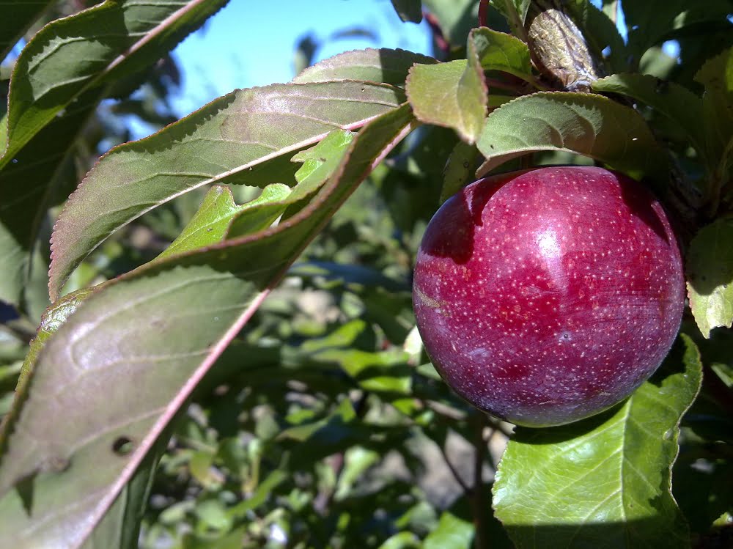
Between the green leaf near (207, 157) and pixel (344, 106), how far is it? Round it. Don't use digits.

three centimetres

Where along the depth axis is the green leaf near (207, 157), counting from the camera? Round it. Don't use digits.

eighteen centimetres

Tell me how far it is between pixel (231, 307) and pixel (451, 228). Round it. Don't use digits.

five centimetres

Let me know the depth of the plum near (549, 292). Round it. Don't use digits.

seventeen centimetres

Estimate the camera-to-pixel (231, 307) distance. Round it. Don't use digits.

sixteen centimetres

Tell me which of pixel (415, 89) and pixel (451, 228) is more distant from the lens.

pixel (451, 228)

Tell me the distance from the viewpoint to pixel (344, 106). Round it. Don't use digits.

eighteen centimetres

